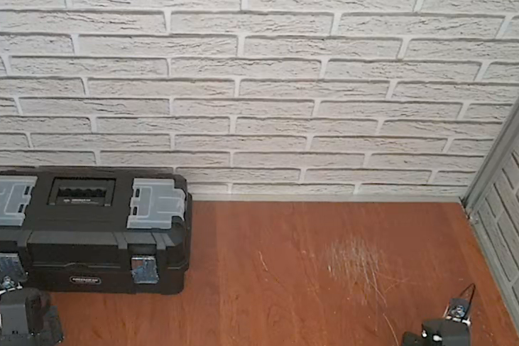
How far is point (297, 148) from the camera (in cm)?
116.4
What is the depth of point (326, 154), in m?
1.185
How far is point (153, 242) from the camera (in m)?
0.924
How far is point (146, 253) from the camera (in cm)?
94.9
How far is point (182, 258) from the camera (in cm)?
96.4
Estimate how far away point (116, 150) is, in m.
1.173
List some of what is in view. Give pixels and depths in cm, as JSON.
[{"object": "black grey toolbox", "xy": [31, 230], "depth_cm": 92.1}]
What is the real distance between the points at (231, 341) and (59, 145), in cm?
58.5
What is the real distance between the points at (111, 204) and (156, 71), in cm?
28.4
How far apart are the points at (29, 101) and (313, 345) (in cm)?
76.0
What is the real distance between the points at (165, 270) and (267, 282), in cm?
24.0
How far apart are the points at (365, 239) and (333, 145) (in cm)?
22.5
